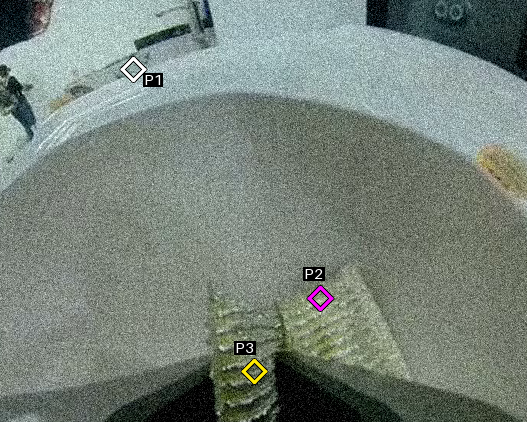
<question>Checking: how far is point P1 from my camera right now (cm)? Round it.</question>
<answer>Around 54 cm.</answer>
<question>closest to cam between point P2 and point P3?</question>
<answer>That would be point P3.</answer>
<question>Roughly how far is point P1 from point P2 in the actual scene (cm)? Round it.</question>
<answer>It's about 73 cm.</answer>
